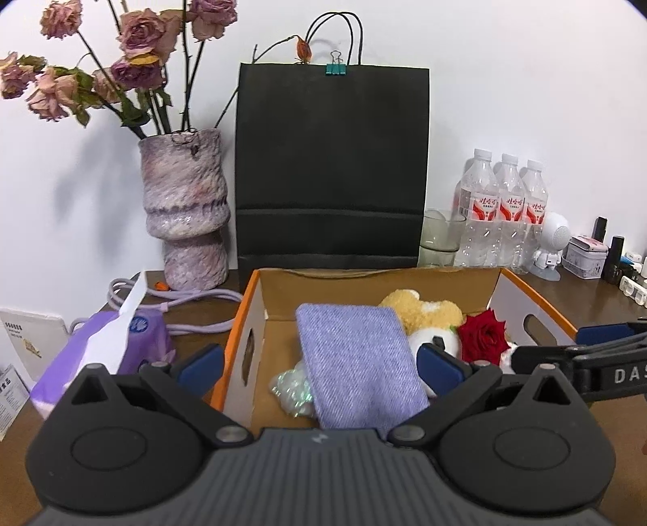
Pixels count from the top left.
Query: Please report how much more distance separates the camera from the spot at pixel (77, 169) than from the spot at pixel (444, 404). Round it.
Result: 15 inches
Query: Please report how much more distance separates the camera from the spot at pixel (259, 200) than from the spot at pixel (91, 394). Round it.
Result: 12 inches
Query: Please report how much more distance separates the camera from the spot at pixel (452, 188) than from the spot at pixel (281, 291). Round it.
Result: 5 inches
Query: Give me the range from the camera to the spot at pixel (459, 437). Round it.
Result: 2 inches
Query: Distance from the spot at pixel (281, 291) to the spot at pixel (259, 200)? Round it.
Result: 5 inches
